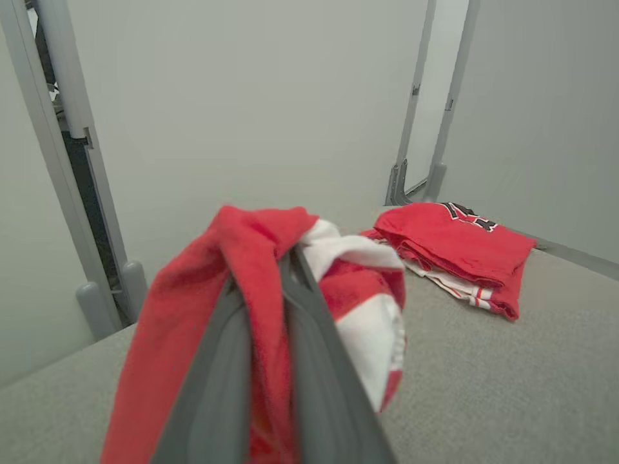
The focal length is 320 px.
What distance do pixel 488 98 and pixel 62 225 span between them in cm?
111.3

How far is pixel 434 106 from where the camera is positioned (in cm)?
111.3

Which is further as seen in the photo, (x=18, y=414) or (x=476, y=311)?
(x=476, y=311)

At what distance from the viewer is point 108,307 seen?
0.561 m

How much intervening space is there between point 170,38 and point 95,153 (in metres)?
0.225

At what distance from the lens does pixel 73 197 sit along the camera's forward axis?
1.534 feet

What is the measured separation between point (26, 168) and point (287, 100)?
51.9 cm

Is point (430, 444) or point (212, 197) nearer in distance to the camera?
point (430, 444)

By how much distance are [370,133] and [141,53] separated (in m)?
0.693

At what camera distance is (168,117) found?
0.535 m

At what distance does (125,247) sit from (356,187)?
72.6cm

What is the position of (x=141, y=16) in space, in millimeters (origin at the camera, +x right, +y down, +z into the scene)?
(-255, -330, 453)

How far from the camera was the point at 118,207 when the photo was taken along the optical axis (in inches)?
20.52

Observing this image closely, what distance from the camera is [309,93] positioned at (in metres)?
0.759

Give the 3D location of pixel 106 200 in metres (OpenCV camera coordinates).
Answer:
(-0.349, -0.055, 0.505)

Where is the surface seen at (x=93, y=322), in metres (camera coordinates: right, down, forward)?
(-0.402, 0.169, 0.531)

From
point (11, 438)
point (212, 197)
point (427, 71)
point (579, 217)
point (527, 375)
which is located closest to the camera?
point (11, 438)

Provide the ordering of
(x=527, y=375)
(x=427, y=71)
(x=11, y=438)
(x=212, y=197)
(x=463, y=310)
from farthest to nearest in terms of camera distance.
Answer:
(x=427, y=71)
(x=212, y=197)
(x=463, y=310)
(x=527, y=375)
(x=11, y=438)

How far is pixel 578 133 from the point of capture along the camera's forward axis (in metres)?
0.810

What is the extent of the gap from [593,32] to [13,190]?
1.173 m

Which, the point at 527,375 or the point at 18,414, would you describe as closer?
the point at 18,414

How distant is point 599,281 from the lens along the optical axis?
0.443 meters

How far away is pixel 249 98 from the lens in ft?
2.111
